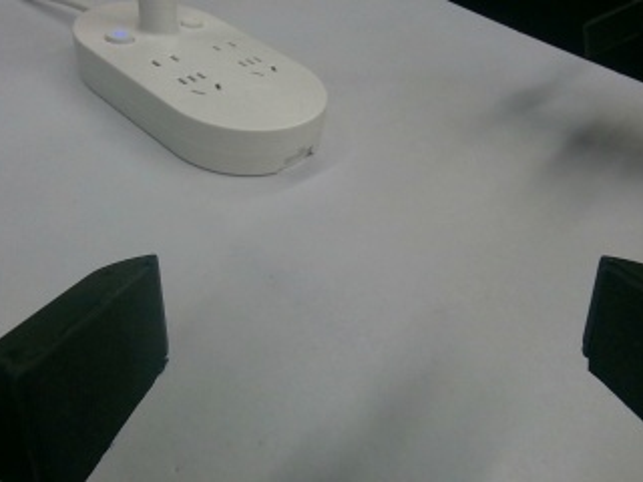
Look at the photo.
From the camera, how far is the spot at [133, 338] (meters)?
It's 0.075m away.

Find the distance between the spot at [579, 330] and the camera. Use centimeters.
I'd say 20.7cm.

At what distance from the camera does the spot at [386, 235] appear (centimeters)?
About 23.0cm from the camera.

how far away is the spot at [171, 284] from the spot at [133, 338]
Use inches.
Estimated: 4.5in.

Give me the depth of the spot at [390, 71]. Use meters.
I'd say 0.377m.

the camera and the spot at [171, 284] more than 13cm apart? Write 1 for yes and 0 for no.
1

